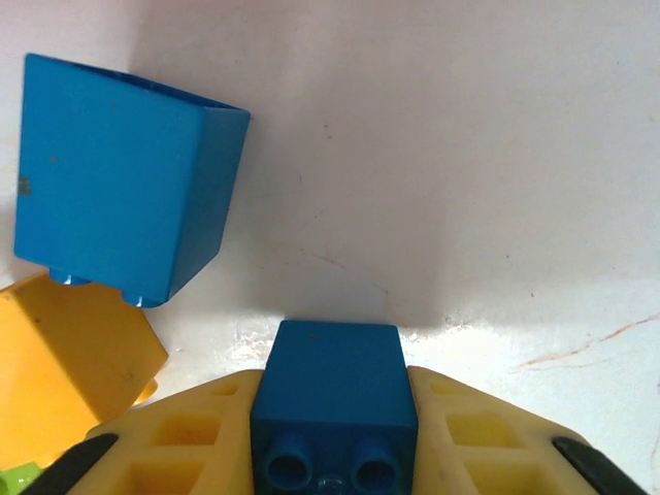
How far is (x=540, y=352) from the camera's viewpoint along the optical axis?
0.364 ft

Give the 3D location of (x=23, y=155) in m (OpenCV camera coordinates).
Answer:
(-0.055, -0.017, 0.072)

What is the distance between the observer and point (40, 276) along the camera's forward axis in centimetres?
8.8

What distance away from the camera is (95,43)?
0.313ft

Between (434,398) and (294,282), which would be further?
(294,282)

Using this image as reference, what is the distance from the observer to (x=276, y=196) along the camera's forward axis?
103 mm

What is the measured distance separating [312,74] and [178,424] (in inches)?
3.09

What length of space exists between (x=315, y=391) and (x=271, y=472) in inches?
0.63

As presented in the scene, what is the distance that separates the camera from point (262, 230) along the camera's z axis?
4.18 inches

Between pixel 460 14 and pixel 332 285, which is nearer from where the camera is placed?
pixel 460 14

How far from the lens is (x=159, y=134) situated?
0.229 feet

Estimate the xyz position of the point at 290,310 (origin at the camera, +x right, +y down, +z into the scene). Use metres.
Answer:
(-0.010, 0.018, 0.112)

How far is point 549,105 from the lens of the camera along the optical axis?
0.304ft

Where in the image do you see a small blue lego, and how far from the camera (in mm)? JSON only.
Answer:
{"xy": [332, 372], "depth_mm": 87}

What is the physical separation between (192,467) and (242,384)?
2.4 centimetres

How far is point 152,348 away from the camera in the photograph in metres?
0.11

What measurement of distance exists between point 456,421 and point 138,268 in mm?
65
